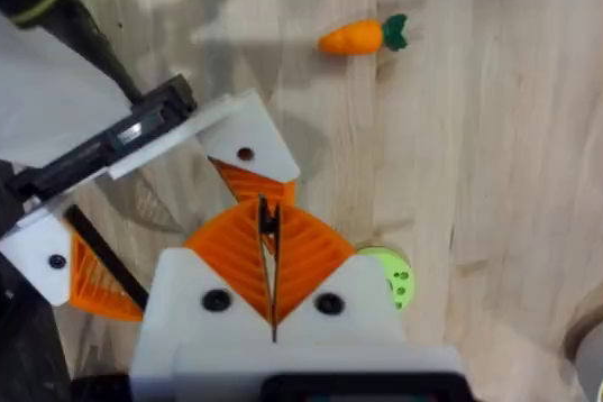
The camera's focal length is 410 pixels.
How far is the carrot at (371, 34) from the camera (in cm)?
34.5
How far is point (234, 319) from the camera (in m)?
0.131
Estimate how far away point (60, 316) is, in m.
0.456
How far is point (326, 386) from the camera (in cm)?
10.0
